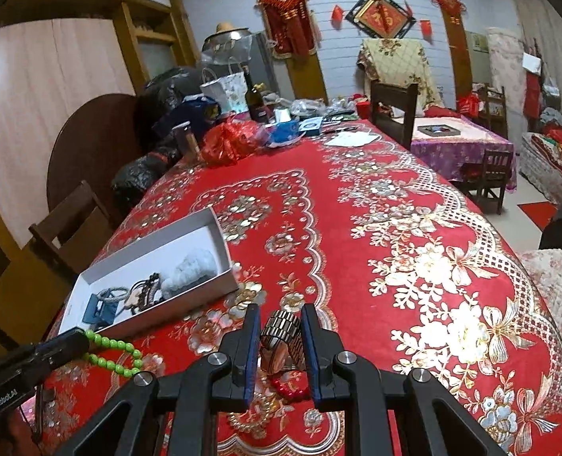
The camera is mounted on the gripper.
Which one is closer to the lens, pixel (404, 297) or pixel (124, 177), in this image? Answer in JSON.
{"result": "pixel (404, 297)"}
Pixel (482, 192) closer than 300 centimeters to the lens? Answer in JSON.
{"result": true}
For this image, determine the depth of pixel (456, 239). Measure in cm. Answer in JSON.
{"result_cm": 27.9}
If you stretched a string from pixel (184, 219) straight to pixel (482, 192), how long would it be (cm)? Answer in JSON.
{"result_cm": 196.0}
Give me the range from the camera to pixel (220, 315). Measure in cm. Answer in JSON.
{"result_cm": 27.7}
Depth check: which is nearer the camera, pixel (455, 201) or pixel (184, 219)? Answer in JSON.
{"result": "pixel (455, 201)"}
